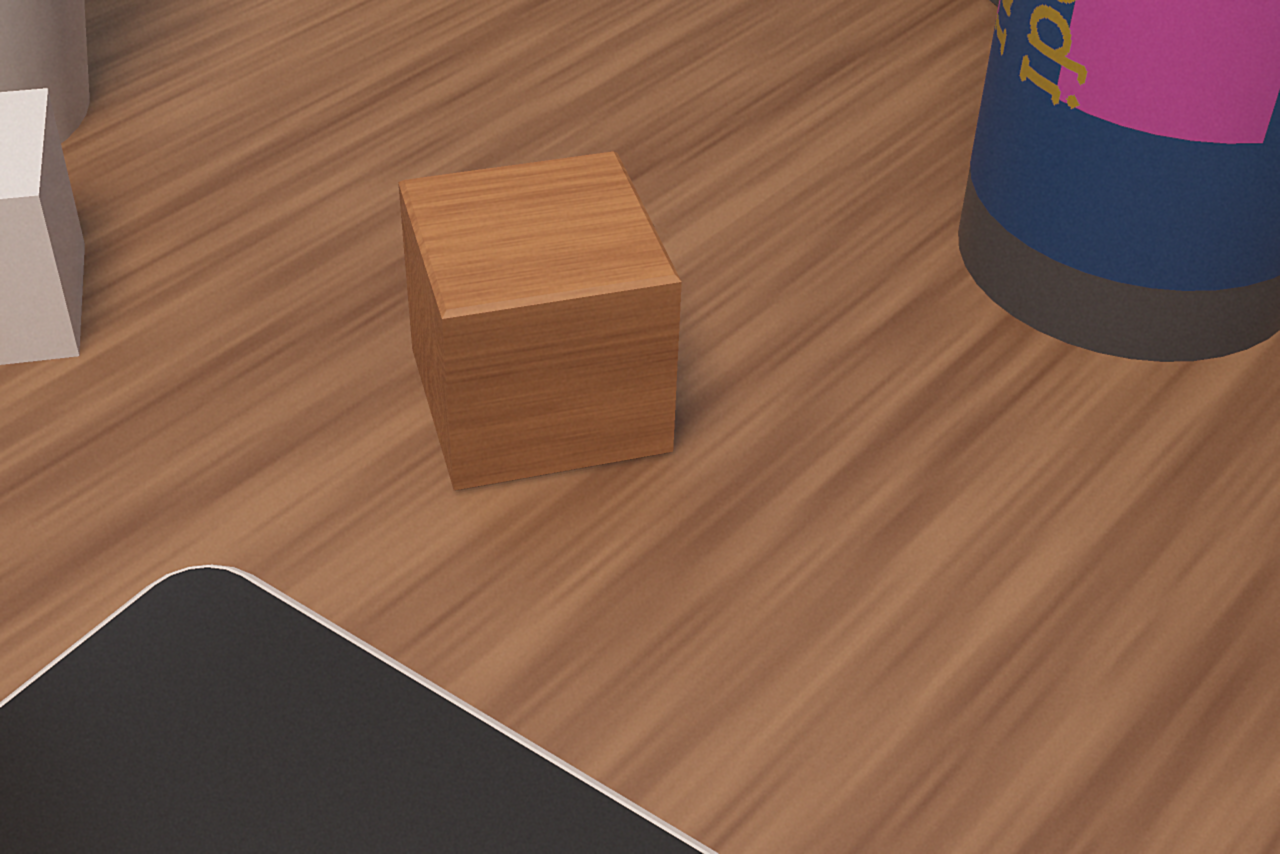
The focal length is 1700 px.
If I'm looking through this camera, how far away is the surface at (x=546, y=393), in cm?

25.0 cm

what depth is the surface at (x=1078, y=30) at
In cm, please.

25.6 cm

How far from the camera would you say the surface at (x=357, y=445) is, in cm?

26.5 cm

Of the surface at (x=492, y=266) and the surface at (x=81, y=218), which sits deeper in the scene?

the surface at (x=81, y=218)

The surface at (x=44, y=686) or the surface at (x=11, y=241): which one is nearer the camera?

the surface at (x=44, y=686)

